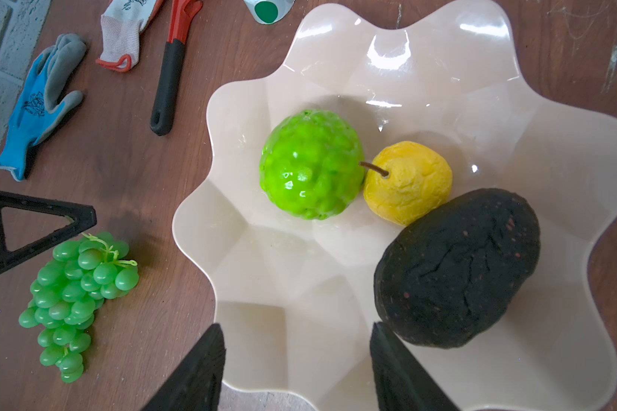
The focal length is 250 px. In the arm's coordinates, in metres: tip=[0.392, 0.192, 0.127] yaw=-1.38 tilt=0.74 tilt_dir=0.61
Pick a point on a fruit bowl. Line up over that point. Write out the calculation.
Fruit bowl: pixel (283, 304)
Where the gripper would land: (342, 292)
Gap right in the picture: about -0.041 m
Gap up in the picture: about -0.008 m
Picture right, in the arm's axes = (cos(yaw), sin(yaw)) = (cos(-1.38), sin(-1.38)) = (0.190, -0.982)
Picture up, in the arm's axes = (-sin(yaw), cos(yaw)) = (0.982, 0.190)
Move = gap right * picture right + gap up * picture up = -0.041 * (0.190, -0.982) + (-0.008) * (0.982, 0.190) = (-0.016, 0.039) m
Target = tip + move = (0.392, 0.192) + (-0.016, 0.039) = (0.376, 0.231) m
Distance to move = sqrt((-0.016)^2 + 0.039^2) = 0.042 m
Already lined up (within 0.02 m)? 0.042 >= 0.02, so no
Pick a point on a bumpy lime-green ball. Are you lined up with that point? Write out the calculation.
Bumpy lime-green ball: pixel (312, 170)
Where the gripper would land: (342, 292)
Gap right in the picture: about -0.004 m
Gap up in the picture: about 0.072 m
Picture right, in the arm's axes = (cos(yaw), sin(yaw)) = (cos(-1.38), sin(-1.38)) = (0.190, -0.982)
Picture up, in the arm's axes = (-sin(yaw), cos(yaw)) = (0.982, 0.190)
Move = gap right * picture right + gap up * picture up = -0.004 * (0.190, -0.982) + 0.072 * (0.982, 0.190) = (0.070, 0.018) m
Target = tip + move = (0.392, 0.192) + (0.070, 0.018) = (0.462, 0.210) m
Distance to move = sqrt(0.070^2 + 0.018^2) = 0.072 m
Lined up (within 0.02 m)? 0.072 >= 0.02, so no
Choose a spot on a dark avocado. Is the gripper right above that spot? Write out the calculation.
Dark avocado: pixel (457, 265)
Where the gripper would land: (342, 292)
Gap right in the picture: about 0.066 m
Gap up in the picture: about 0.023 m
Picture right, in the arm's axes = (cos(yaw), sin(yaw)) = (cos(-1.38), sin(-1.38)) = (0.190, -0.982)
Picture up, in the arm's axes = (-sin(yaw), cos(yaw)) = (0.982, 0.190)
Move = gap right * picture right + gap up * picture up = 0.066 * (0.190, -0.982) + 0.023 * (0.982, 0.190) = (0.035, -0.060) m
Target = tip + move = (0.392, 0.192) + (0.035, -0.060) = (0.427, 0.132) m
Distance to move = sqrt(0.035^2 + (-0.060)^2) = 0.069 m
Lined up (within 0.02 m)? 0.069 >= 0.02, so no
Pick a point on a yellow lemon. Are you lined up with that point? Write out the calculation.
Yellow lemon: pixel (409, 181)
Where the gripper would land: (342, 292)
Gap right in the picture: about 0.048 m
Gap up in the picture: about 0.065 m
Picture right, in the arm's axes = (cos(yaw), sin(yaw)) = (cos(-1.38), sin(-1.38)) = (0.190, -0.982)
Picture up, in the arm's axes = (-sin(yaw), cos(yaw)) = (0.982, 0.190)
Move = gap right * picture right + gap up * picture up = 0.048 * (0.190, -0.982) + 0.065 * (0.982, 0.190) = (0.073, -0.035) m
Target = tip + move = (0.392, 0.192) + (0.073, -0.035) = (0.465, 0.157) m
Distance to move = sqrt(0.073^2 + (-0.035)^2) = 0.081 m
Lined up (within 0.02 m)? 0.081 >= 0.02, so no
